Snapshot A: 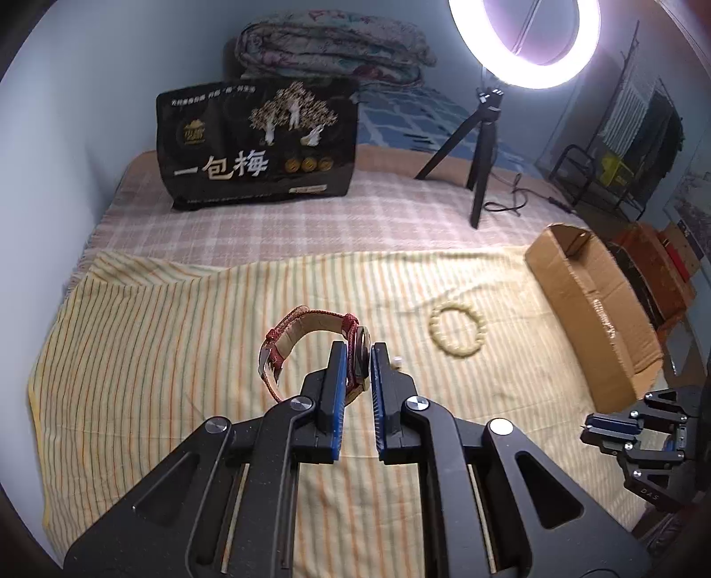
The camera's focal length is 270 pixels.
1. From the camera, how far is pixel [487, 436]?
6.3 centimetres
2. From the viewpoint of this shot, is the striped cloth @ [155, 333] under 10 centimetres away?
No
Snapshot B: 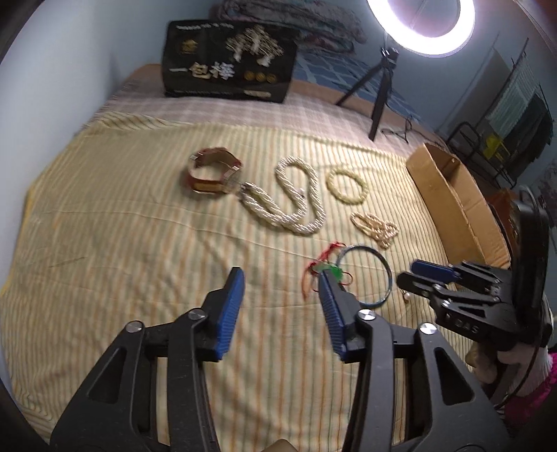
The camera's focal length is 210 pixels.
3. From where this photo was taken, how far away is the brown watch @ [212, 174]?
22.8 centimetres
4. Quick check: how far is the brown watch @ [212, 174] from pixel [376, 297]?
22.1 centimetres
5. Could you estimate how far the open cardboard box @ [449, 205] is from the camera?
24.5 centimetres
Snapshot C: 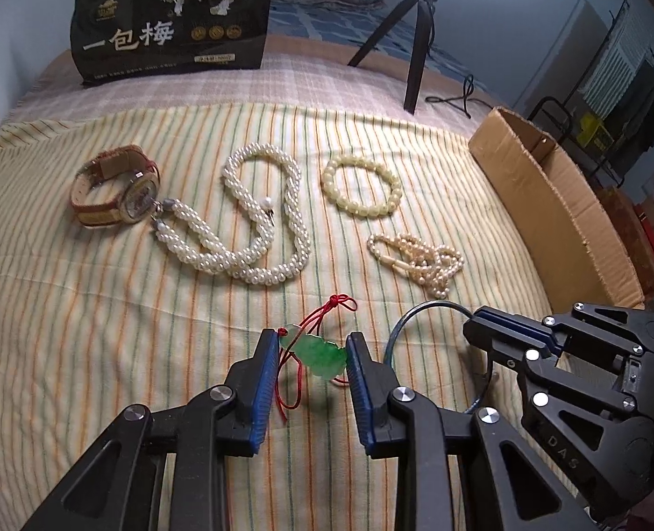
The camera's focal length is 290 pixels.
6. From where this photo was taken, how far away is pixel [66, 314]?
10.2 centimetres
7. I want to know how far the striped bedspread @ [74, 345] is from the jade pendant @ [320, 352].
12.3 centimetres
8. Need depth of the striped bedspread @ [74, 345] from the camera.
9.7 centimetres
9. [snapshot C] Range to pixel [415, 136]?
26.0 centimetres
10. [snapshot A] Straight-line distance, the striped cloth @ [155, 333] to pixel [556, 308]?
43.3 centimetres
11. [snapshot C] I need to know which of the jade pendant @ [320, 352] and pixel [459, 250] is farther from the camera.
Pixel [459, 250]
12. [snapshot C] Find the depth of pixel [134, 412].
5.8 centimetres
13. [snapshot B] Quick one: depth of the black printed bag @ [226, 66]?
28.8 centimetres
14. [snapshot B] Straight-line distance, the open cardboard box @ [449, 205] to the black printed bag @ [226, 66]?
42.0 centimetres
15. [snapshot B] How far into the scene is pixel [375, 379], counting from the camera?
4.4 centimetres
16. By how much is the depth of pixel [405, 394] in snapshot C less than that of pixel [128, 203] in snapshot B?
10.3 centimetres
